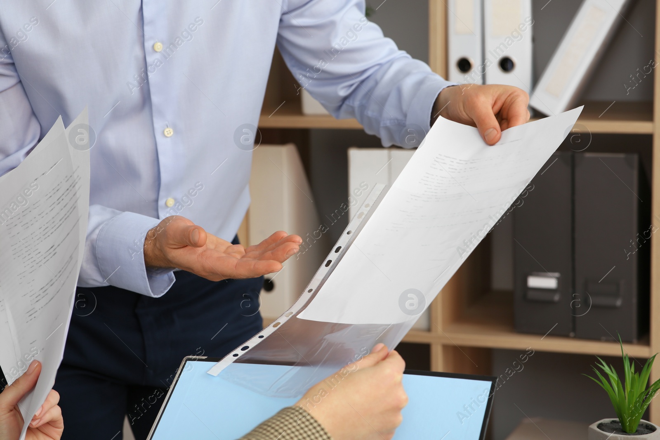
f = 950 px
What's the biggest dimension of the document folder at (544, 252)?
Roughly 0.31 metres.
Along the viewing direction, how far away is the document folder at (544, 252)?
It's about 1.62 metres away.
